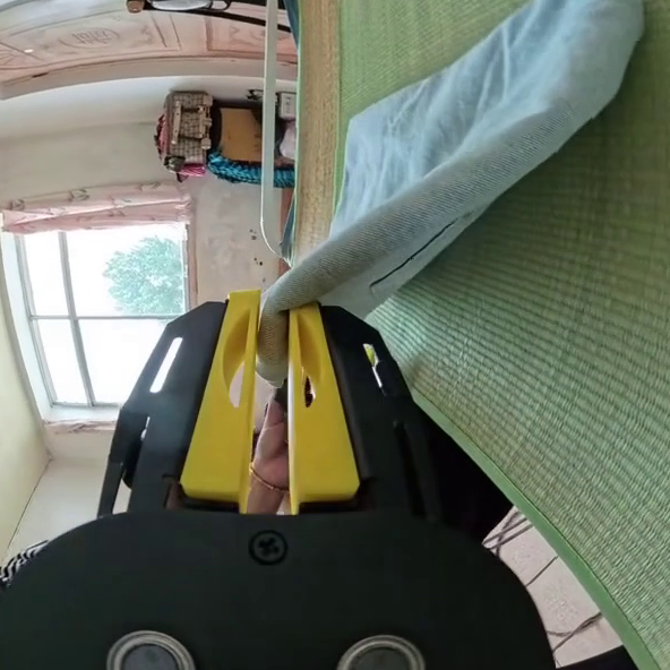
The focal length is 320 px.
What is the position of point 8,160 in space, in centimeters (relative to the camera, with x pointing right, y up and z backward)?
(-317.6, 170.5, -172.9)

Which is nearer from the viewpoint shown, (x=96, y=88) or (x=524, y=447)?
(x=524, y=447)

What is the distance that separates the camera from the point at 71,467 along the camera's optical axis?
10.123ft

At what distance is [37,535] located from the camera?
2061mm

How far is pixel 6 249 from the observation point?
2.11 meters

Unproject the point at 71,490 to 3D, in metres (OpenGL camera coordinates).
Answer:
(-3.075, -2.032, -2.789)

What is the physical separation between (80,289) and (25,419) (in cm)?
188.9

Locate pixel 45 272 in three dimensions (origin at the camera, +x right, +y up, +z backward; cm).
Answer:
(-318.4, 64.2, -254.2)

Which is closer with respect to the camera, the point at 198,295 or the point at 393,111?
the point at 393,111

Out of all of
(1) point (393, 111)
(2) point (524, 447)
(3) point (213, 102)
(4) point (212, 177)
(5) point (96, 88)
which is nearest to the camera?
(2) point (524, 447)

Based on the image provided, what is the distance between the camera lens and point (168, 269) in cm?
300.2

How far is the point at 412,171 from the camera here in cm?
32.5

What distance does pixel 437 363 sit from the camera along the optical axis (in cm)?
33.1

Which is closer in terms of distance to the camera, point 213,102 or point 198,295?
point 213,102

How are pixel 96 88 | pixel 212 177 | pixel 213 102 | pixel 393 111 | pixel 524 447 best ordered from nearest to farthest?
pixel 524 447, pixel 393 111, pixel 96 88, pixel 213 102, pixel 212 177

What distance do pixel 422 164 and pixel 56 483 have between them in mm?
4779

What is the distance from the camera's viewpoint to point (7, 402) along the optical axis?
91.23 inches

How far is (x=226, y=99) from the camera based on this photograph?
190.5cm

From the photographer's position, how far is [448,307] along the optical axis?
0.32m

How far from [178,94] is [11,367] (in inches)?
139.18

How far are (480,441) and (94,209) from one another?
3374 mm

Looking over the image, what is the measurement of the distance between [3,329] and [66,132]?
231.0 cm

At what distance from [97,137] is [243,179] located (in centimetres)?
153.7
